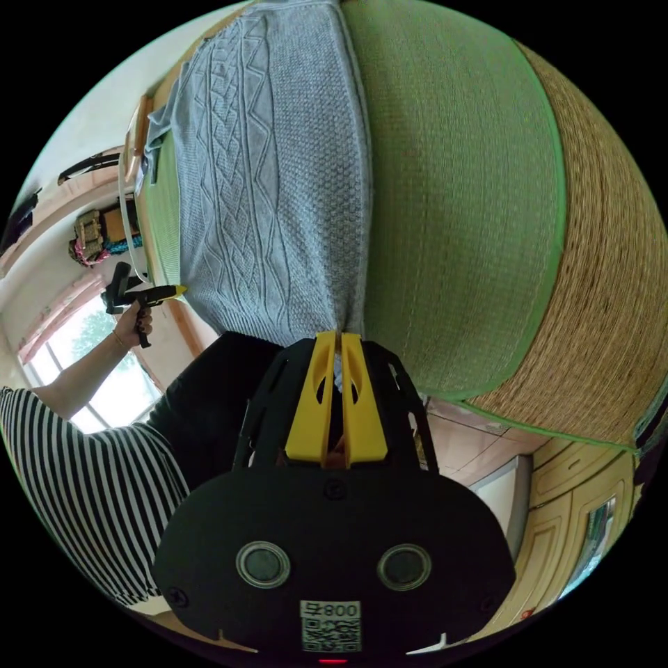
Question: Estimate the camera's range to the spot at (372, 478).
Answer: It's 1.9in away.

